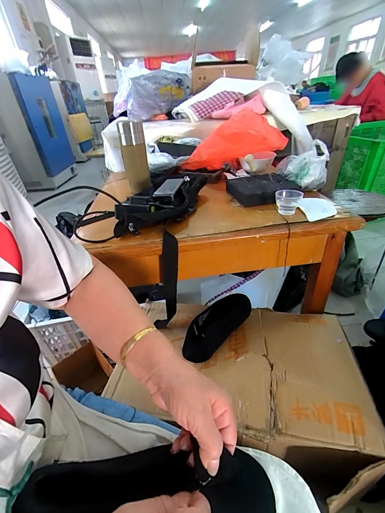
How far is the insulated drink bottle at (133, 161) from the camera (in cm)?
67.6
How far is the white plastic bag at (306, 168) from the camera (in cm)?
64.2
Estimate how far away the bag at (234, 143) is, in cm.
74.9
